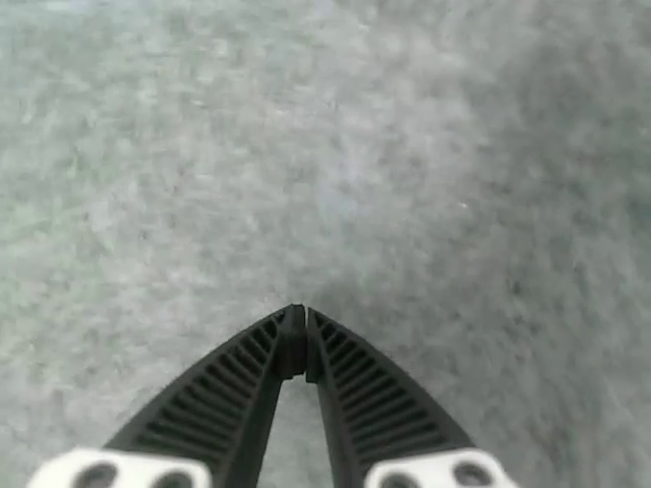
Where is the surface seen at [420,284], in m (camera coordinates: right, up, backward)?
(0.026, -0.012, -0.141)

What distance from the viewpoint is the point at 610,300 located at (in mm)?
139

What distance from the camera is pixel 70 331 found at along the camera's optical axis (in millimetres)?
142

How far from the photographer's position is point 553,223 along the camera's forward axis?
0.143 m

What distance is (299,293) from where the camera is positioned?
14.2cm

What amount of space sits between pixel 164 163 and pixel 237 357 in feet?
0.244

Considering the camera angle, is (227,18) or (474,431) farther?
(227,18)

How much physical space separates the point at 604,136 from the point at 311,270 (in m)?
0.102

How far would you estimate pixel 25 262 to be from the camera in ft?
0.478

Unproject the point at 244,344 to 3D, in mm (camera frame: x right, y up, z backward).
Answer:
(-22, -25, -113)

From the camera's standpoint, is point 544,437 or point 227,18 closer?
point 544,437

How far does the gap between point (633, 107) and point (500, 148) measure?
45mm

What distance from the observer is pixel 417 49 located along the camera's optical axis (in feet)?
0.499

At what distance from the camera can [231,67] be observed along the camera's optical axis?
0.153 meters

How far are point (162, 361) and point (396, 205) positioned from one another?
3.41 inches

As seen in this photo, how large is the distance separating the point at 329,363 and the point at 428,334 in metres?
0.045

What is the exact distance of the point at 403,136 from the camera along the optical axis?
0.486 ft

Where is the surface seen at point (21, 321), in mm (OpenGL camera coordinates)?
(-98, -24, -143)

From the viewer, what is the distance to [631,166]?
14.5cm

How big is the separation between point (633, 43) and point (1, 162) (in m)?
0.211

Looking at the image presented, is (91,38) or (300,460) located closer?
(300,460)
